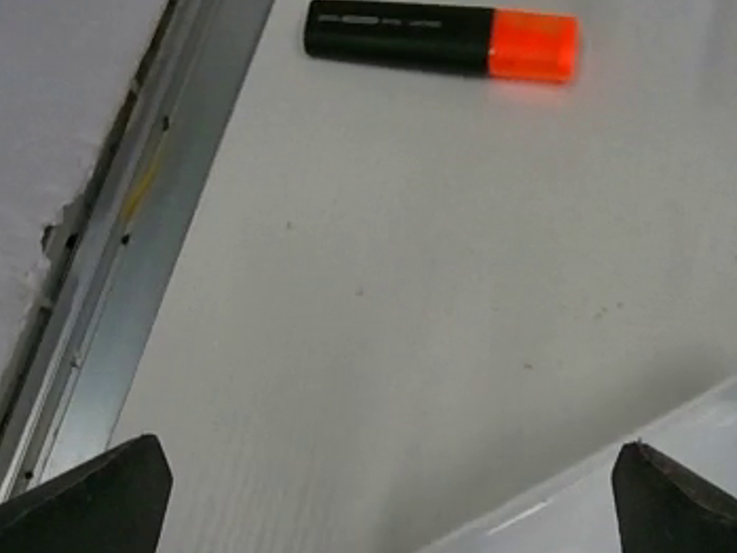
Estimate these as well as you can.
Input: distance from camera to the spot at pixel <518, 229>?
Output: ~30.9cm
Input: Would you say the spot at pixel <167, 330> lies more than 20cm from where the camera is?
Output: Yes
Input: What's the additional depth of the spot at pixel <214, 222> compared with the spot at pixel <123, 494>?
Output: ~18.9cm
Input: distance from camera to the spot at pixel <704, 256>?
Output: ~30.0cm
Input: What's the depth to the spot at pixel <484, 243>?
Output: ~30.8cm
Input: Looking at this photo, what's the depth of the spot at pixel <305, 486>?
Output: ~27.8cm
Input: How far would I have to move to get from the spot at pixel <484, 243> to the spot at pixel <704, 256> in a straight line?
Output: ~8.1cm
Input: Between the spot at pixel <518, 229> and the spot at pixel <167, 330>, what's the distance?
Output: ~13.4cm
